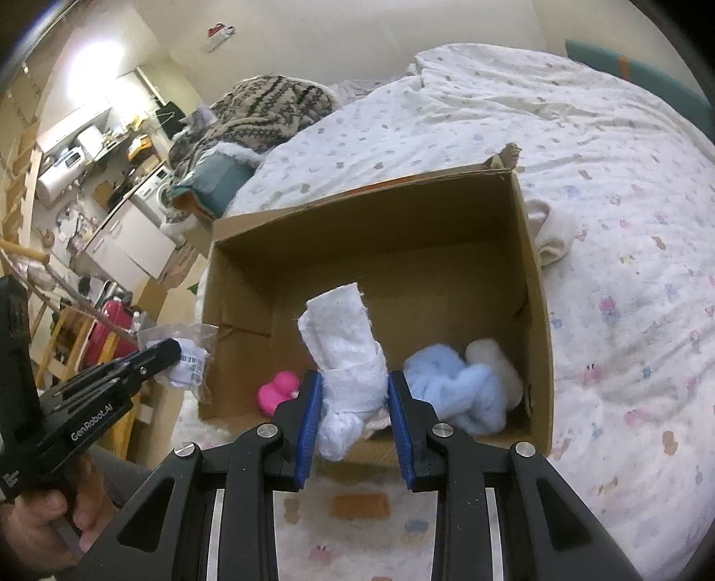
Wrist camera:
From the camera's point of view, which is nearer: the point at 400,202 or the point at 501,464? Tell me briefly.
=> The point at 501,464.
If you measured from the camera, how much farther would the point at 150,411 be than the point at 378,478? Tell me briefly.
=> Looks like 953 millimeters.
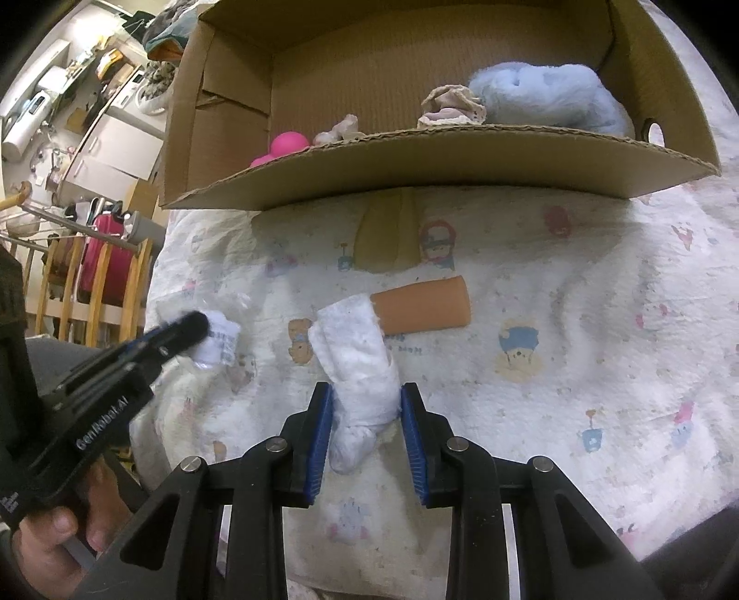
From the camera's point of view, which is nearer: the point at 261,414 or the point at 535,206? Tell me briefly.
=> The point at 535,206.
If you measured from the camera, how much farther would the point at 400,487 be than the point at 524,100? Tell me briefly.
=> Looks like 45 millimeters.
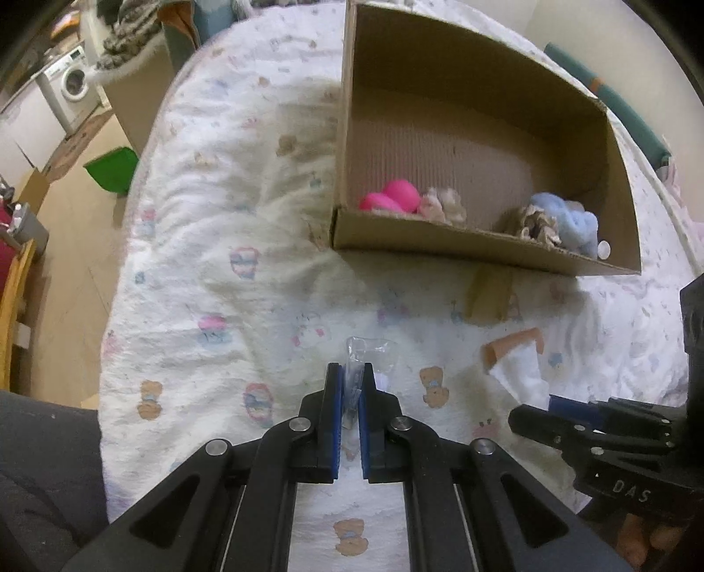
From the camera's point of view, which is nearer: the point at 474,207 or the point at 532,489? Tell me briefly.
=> The point at 532,489.
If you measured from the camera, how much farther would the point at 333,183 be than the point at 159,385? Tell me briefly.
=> Looks like 73 millimeters.
